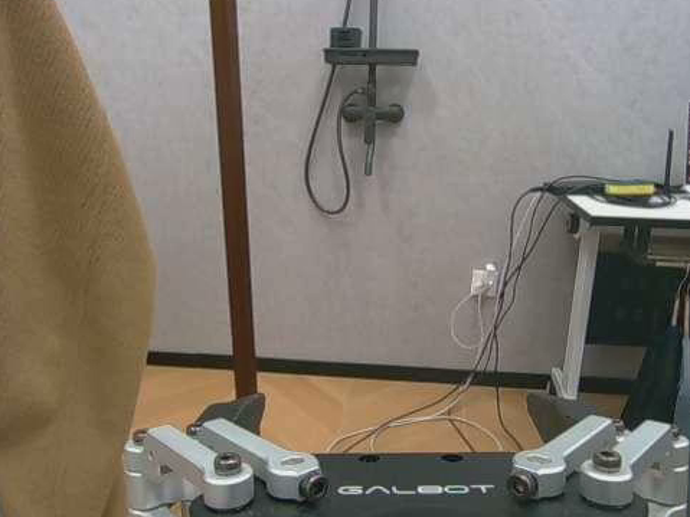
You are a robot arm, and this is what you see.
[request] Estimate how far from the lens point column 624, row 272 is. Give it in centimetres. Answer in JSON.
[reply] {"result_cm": 164.2}
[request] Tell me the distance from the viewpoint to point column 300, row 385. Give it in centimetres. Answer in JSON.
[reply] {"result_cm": 201.2}
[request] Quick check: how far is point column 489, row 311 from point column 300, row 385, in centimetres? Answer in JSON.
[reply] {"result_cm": 71.1}
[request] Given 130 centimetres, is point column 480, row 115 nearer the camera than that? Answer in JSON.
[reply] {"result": false}
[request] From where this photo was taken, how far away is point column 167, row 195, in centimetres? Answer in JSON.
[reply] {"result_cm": 197.7}
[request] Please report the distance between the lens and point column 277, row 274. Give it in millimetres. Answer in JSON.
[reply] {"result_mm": 2001}
